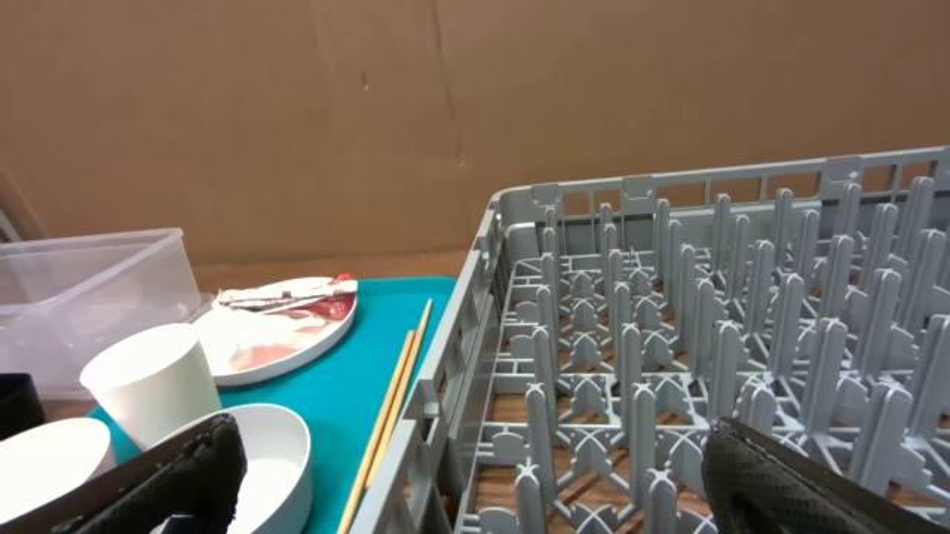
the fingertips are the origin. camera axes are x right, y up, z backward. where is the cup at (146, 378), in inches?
[-8.6, -1.6, -8.9]
